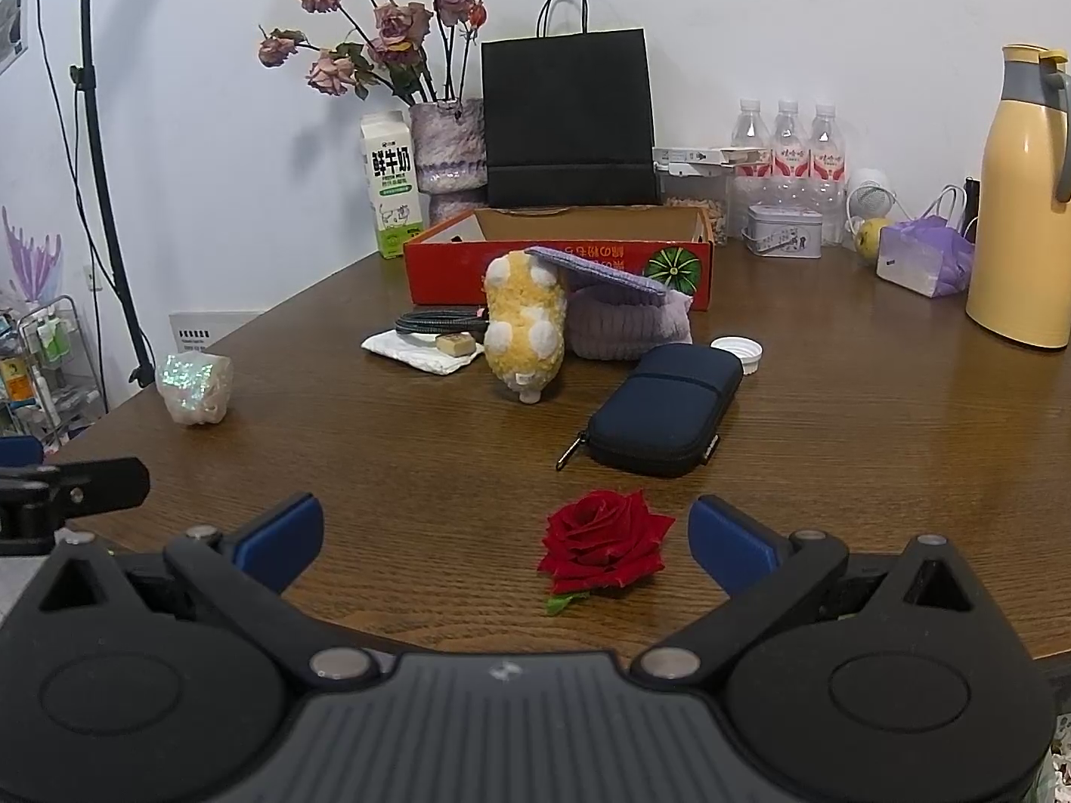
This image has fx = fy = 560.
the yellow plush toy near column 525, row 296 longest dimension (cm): 11
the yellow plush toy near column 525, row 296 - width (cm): 5
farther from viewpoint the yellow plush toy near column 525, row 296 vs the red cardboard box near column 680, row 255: red cardboard box
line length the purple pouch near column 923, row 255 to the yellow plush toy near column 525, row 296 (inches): 21
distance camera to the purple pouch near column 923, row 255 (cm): 54
